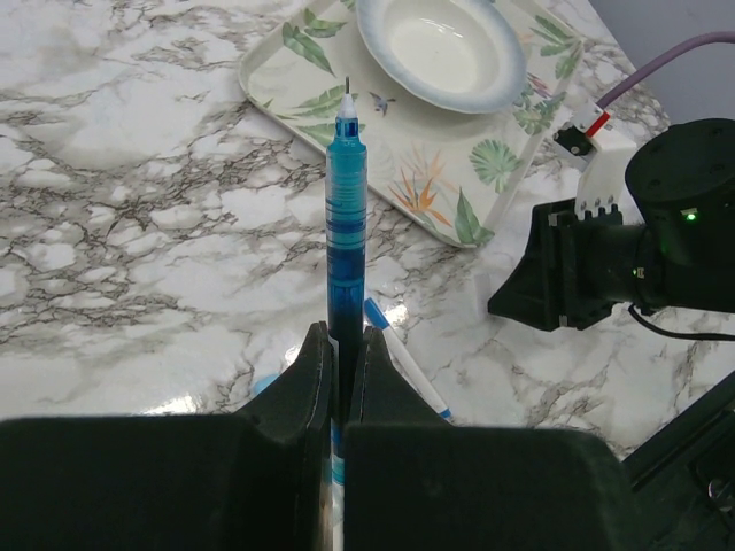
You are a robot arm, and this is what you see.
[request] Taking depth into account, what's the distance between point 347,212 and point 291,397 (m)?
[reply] 0.044
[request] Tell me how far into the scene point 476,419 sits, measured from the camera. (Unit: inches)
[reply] 15.8
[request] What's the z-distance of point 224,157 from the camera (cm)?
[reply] 41.1
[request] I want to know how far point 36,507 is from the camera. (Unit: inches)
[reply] 1.2
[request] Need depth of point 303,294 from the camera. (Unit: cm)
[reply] 38.9
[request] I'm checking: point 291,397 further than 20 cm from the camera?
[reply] No.
